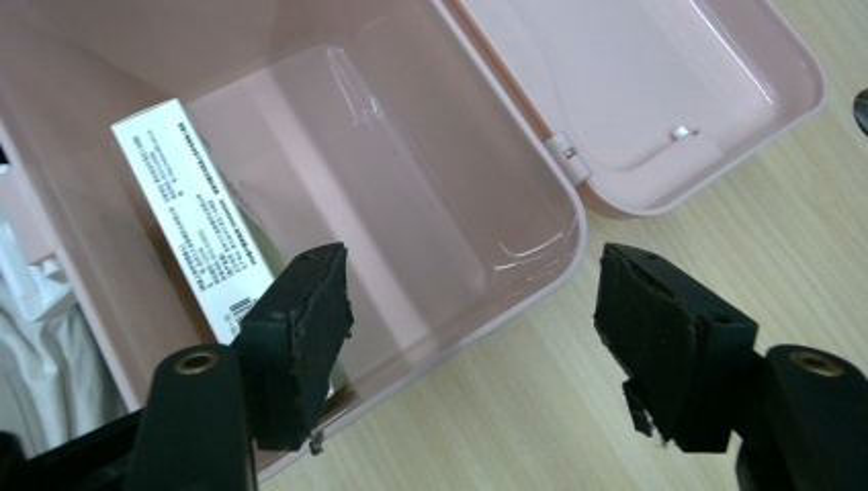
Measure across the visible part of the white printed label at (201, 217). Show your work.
Real size ≈ 2.9 cm
Opposite edges: (164, 237), (233, 201)
Apparent size = sqrt((233 - 164)^2 + (237 - 201)^2) = 78 px
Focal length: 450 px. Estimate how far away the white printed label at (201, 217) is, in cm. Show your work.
Distance from the camera = focal length * real size / apparent size = 450 * 2.9 / 78 = 16.7 cm
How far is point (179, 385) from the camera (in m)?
0.060
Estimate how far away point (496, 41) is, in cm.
18.8
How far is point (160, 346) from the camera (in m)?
0.157
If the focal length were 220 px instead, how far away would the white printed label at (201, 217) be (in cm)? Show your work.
Distance from the camera = focal length * real size / apparent size = 220 * 2.9 / 78 = 8.2 cm
